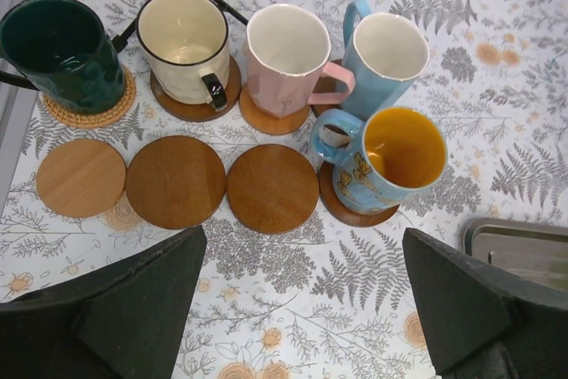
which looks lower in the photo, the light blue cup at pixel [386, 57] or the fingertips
the fingertips
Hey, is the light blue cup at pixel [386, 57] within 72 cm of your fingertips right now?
yes
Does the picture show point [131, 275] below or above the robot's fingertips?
below
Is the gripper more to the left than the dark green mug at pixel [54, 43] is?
no
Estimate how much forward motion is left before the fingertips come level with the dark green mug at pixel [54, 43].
27 cm
